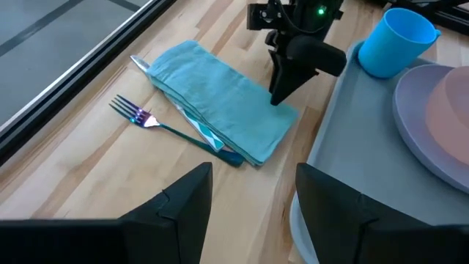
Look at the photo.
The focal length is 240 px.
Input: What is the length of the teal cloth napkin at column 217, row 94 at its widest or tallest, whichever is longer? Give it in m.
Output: Maybe 0.240 meters.
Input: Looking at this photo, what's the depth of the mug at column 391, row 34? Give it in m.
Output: Somewhere near 0.379 meters.
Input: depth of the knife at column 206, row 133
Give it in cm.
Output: Depth: 34.3 centimeters.
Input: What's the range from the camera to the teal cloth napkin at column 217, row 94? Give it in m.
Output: It's about 0.377 meters away.
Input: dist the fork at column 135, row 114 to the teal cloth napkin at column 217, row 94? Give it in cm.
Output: Best guess: 12.5 centimeters.
